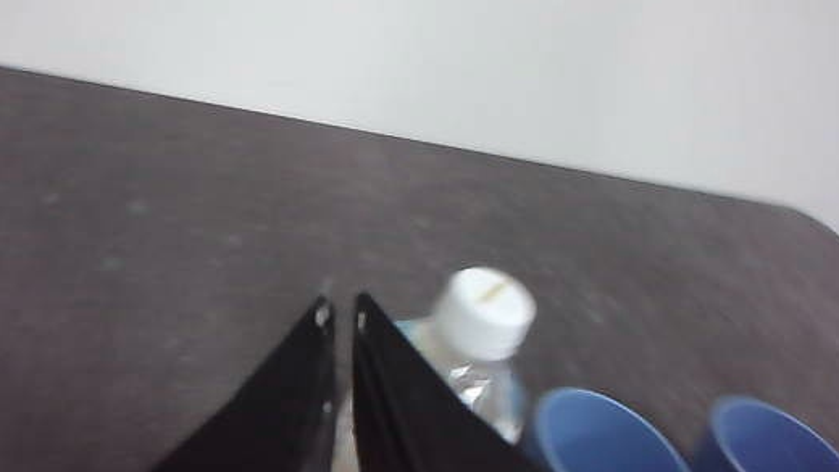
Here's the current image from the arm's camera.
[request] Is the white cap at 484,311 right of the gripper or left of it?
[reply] right
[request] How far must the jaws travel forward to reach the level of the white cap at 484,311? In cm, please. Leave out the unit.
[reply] 11.6
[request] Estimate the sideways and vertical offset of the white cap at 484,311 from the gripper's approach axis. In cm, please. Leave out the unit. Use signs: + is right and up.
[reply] (4.8, -7.5)
